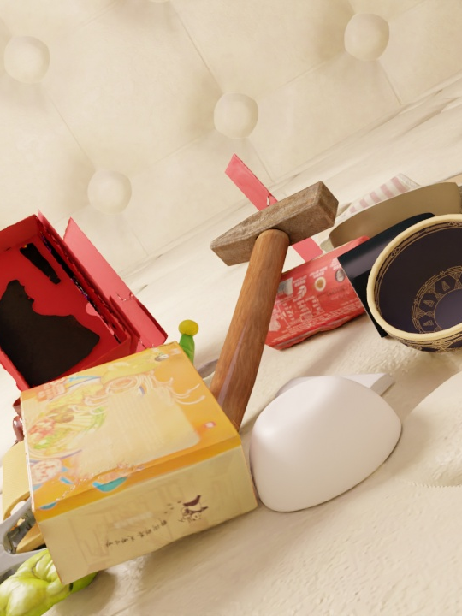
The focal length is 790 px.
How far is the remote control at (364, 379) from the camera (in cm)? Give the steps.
Edge pixels: (283, 385), (392, 385)
Physical size parallel to the image plane ≈ 9.2 cm
Size in the image = 392 − 283 = 109 px
Depth = focal length × physical size / size in the image = 790 × 9.2 / 109 = 66.7 cm
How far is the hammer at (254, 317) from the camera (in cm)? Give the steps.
Edge pixels: (322, 181), (219, 406)
Physical size parallel to the image plane ≈ 24.9 cm
Size in the image = √((322 − 219)² + (406 − 181)²) = 247 px
Depth = focal length × physical size / size in the image = 790 × 24.9 / 247 = 79.6 cm
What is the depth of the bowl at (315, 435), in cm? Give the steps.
Edge pixels: (248, 442), (398, 441)
Physical size parallel to the image plane ≈ 10.5 cm
Size in the image = √((398 − 248)² + (442 − 441)²) = 150 px
Depth = focal length × physical size / size in the image = 790 × 10.5 / 150 = 55.3 cm
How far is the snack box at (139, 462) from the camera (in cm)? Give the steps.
Edge pixels: (33, 513), (241, 437)
Physical size parallel to the image plane ≈ 17.2 cm
Size in the image = √((241 − 33)² + (513 − 437)²) = 221 px
Depth = focal length × physical size / size in the image = 790 × 17.2 / 221 = 61.5 cm
